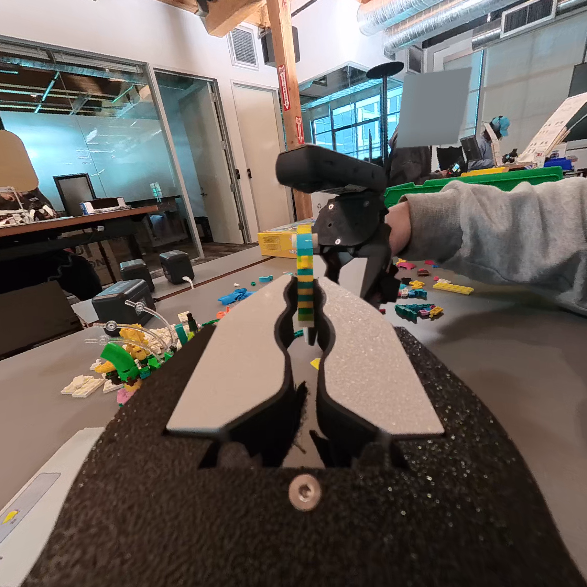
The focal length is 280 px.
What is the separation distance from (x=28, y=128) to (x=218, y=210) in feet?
8.402

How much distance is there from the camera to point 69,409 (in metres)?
0.259

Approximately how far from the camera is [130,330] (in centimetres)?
26.1

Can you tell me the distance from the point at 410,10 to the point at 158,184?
4148 millimetres

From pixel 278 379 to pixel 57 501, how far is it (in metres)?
0.206

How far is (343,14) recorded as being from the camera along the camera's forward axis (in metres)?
4.003

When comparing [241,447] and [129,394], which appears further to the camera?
[129,394]

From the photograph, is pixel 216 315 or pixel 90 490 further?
pixel 216 315

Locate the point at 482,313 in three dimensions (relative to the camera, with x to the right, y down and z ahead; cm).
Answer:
(21.6, 2.4, 30.9)

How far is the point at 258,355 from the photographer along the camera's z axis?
0.273 feet

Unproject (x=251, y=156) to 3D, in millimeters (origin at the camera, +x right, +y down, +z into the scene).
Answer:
(-701, -2276, 4757)

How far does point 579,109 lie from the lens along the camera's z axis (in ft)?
5.552

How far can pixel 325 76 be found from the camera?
197.69 inches

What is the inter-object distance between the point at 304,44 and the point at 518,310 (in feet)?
18.836

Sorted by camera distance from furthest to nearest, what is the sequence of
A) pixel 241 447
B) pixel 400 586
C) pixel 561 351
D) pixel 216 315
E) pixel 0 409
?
pixel 216 315, pixel 0 409, pixel 561 351, pixel 241 447, pixel 400 586

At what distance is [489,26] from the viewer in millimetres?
4770

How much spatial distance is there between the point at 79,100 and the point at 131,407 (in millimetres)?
4348

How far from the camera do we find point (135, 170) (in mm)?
3594

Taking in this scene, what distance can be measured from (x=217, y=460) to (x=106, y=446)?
2.5 cm

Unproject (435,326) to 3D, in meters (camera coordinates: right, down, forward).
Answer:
(0.156, 0.037, 0.299)

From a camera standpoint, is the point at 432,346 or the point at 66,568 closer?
the point at 66,568

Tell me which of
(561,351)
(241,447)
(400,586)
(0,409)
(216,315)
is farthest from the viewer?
(216,315)

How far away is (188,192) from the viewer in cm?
476.4
